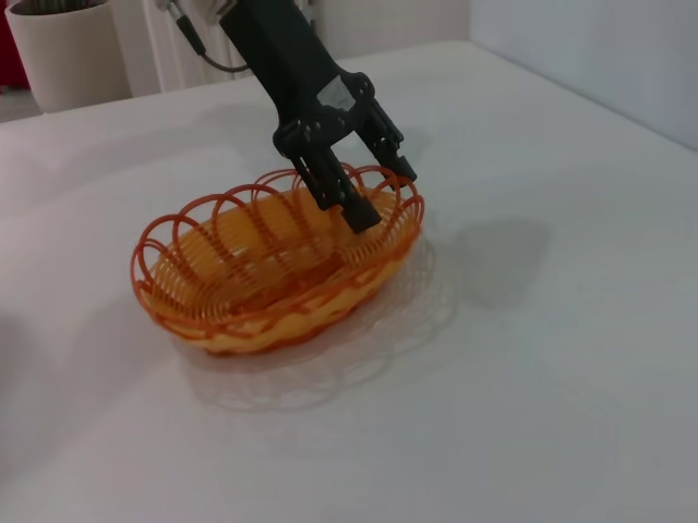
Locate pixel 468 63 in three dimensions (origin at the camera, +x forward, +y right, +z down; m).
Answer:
(0.708, 0.120, -0.213)

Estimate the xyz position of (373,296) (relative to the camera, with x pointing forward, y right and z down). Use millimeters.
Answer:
(378, 10, 19)

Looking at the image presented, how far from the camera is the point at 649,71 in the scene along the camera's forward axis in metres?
0.528

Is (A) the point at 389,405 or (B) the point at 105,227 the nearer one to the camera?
(A) the point at 389,405

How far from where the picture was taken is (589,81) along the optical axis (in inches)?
23.49

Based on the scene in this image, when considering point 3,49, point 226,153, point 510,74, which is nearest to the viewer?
point 226,153

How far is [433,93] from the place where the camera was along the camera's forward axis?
0.642 m

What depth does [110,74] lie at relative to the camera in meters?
1.474

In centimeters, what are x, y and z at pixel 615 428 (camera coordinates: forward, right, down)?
(28.8, 11.2, 7.2)

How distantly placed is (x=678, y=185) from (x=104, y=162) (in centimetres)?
44.6

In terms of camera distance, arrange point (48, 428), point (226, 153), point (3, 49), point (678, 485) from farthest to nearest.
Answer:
1. point (3, 49)
2. point (226, 153)
3. point (48, 428)
4. point (678, 485)

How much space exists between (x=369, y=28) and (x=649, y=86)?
2.218 ft

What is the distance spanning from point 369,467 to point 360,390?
0.149 ft

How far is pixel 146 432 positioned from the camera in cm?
30.5

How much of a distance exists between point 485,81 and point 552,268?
330mm

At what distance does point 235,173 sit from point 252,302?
18.1 centimetres

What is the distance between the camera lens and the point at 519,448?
283mm

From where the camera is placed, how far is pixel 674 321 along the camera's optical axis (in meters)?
0.344

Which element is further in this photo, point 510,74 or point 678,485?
point 510,74

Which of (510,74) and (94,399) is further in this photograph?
(510,74)

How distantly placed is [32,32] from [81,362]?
1.273m

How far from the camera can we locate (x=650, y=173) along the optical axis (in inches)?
18.82

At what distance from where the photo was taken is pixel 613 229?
0.420m
